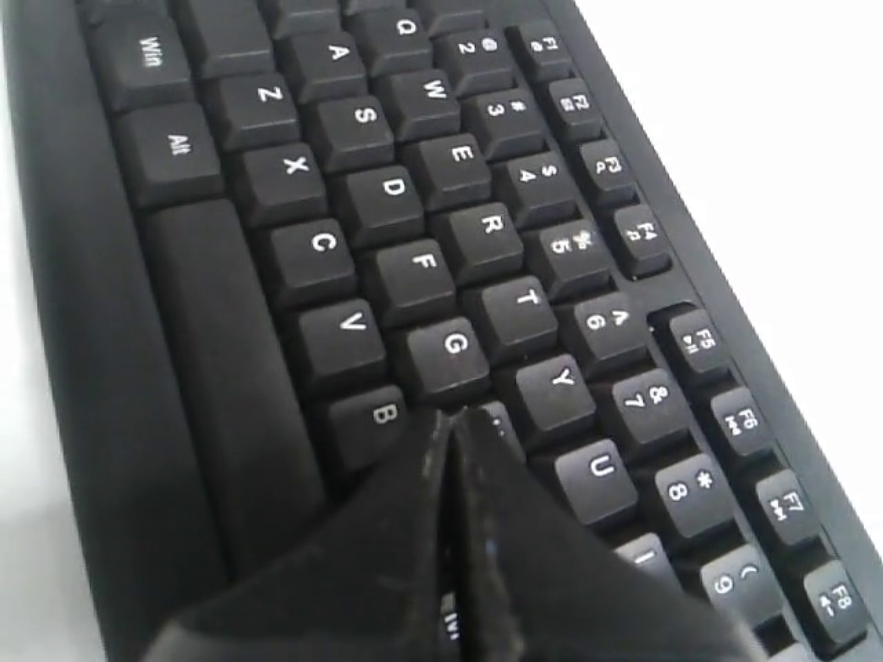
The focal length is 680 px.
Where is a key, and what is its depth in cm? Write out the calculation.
Position in the image: (167, 148)
Opposite edges: (123, 165), (213, 144)
Size in pixels = √((213 - 123)² + (165 - 144)²) = 92 px
Actual size ≈ 1.8 cm
Distance = focal length · actual size / size in pixels = 680 · 1.8 / 92 = 13.3 cm
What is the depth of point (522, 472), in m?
0.092
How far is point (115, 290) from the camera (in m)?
0.128
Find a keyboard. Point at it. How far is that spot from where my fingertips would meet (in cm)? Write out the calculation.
Where the fingertips would meet: pixel (449, 495), depth ≈ 12.0 cm
Keyboard: pixel (320, 219), depth ≈ 14.3 cm
Ahead = object depth - fingertip depth = 14.3 - 12.0 = 2.3 cm
Right of the fingertips ≈ -2.7 cm
Down from the fingertips ≈ -5.1 cm
Total distance = √(ahead² + right² + down²) = √(2.3² + (-2.7)² + (-5.1)²) = 6.2 cm
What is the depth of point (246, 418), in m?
0.123
